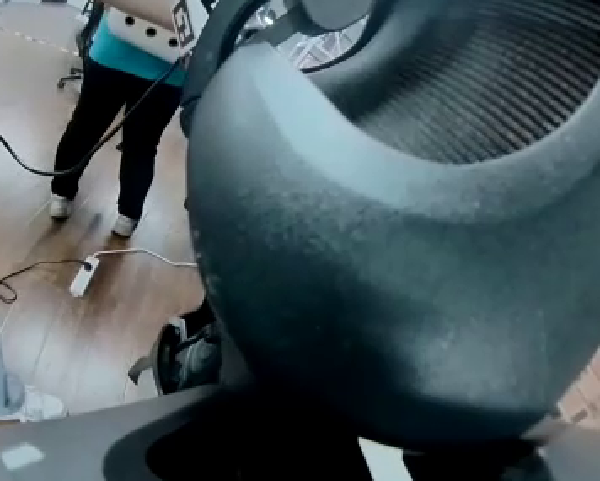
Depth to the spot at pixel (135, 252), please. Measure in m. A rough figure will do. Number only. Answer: 1.23
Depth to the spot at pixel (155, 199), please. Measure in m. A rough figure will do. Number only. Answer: 1.58
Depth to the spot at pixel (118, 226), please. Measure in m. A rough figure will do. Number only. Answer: 1.20
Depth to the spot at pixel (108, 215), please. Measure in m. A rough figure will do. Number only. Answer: 1.25
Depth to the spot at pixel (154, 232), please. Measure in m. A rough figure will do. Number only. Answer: 1.39
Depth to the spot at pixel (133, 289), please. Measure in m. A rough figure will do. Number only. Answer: 1.08
